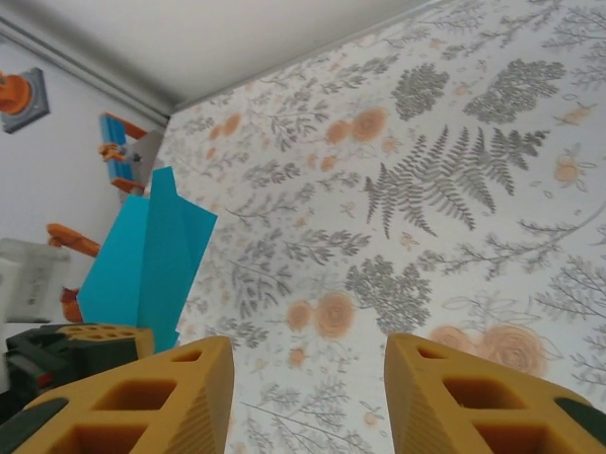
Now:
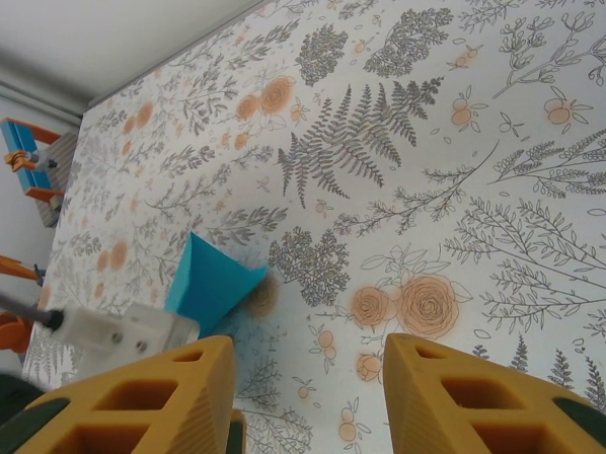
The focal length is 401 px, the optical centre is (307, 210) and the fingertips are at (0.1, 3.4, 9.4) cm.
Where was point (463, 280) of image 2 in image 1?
[553, 337]
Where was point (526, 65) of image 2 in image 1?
out of view
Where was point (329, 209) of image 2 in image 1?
[414, 243]
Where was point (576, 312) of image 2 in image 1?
out of view
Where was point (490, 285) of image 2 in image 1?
[584, 347]
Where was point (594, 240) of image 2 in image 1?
out of view
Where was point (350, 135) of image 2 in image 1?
[443, 174]
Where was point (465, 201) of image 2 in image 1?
[562, 258]
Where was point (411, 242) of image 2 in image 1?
[500, 290]
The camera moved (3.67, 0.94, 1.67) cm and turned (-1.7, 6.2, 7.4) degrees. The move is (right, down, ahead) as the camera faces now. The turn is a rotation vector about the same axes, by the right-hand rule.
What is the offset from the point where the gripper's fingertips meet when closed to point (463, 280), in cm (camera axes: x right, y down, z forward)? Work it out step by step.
Same point in image 1: (553, 337)
Lens distortion: small
With the camera's turn undone = (553, 337) rotated by (1.7, -6.2, -7.4) degrees = (508, 289)
Parallax in x = 508 − 463 = 45 px
Pixels from centre = 508 − 307 = 201 px
Depth = (focal length × move right − pixels from centre × move ahead) / parallax = (401 × 3.67 − 201 × 1.67) / 45 = (1471.67 − 335.67) / 45 = 1136 / 45 = 25.2 cm
Right of the camera = (x − centre x) × depth / focal length = (463 − 307) × 25.2 / 401 = 9.8 cm
Down from the camera = (y − centre y) × depth / focal length = (280 − 210) × 25.2 / 401 = 4.4 cm
Offset = (right, down, depth) − fingertips = (9.8, 4.4, 25.2) − (0.1, 3.4, 9.4) = (9.7, 1.0, 15.8) cm
Between the fingers? no
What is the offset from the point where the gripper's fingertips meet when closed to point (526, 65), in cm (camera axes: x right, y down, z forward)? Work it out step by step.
Same point in image 1: out of view, so can't triangulate
Depth ≈ 25.2 cm
Right of the camera ≈ 14.0 cm
Down from the camera ≈ -9.2 cm
Offset = (right, down, depth) − fingertips = (14.0, -9.2, 25.2) − (0.1, 3.4, 9.4) = (13.9, -12.6, 15.8) cm
Between the fingers? no
